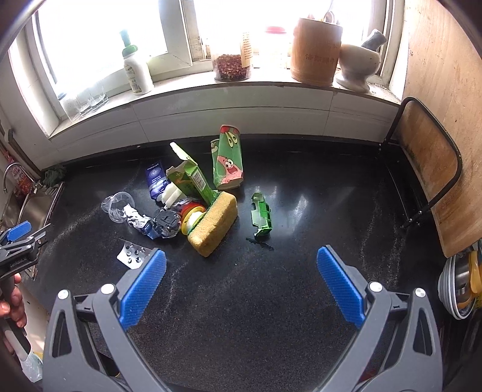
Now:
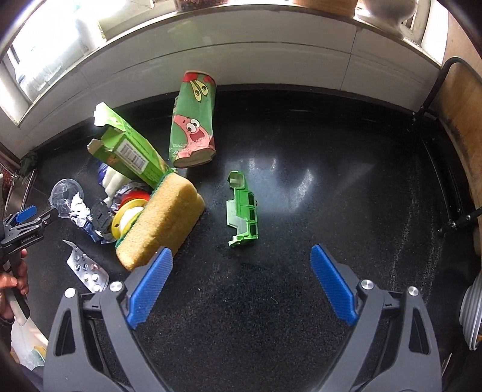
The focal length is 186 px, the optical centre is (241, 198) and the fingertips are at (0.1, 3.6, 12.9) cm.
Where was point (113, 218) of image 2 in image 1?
[180, 218]
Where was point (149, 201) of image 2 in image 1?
[211, 207]
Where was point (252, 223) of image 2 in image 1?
[269, 220]
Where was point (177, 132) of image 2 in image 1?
[220, 167]
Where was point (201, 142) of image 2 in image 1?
[235, 174]
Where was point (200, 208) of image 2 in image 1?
[236, 214]
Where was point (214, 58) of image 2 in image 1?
[238, 116]
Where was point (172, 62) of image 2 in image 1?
[209, 115]
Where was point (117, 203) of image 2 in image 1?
[174, 211]
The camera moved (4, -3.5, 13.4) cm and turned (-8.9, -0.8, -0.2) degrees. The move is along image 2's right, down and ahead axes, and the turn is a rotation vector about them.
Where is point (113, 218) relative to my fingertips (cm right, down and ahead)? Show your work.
Match in image 1: (180, 218)
Lens distortion: too large to triangulate
Depth ≈ 16.3 cm
Right of the camera ≈ -13.8 cm
Down from the camera ≈ 2.1 cm
From the fingertips = (right, down, depth) - fingertips = (-13.8, 2.1, 16.3) - (0.1, 3.6, 12.9) = (-13.9, -1.5, 3.4) cm
Between the fingers? no
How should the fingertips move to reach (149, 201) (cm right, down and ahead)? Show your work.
Match in image 1: (211, 207)
Lens distortion: too large to triangulate
Depth ≈ 15.4 cm
Right of the camera ≈ -8.4 cm
Down from the camera ≈ 0.3 cm
From the fingertips = (right, down, depth) - fingertips = (-8.4, 0.3, 15.4) - (0.1, 3.6, 12.9) = (-8.5, -3.3, 2.5) cm
Between the fingers? no
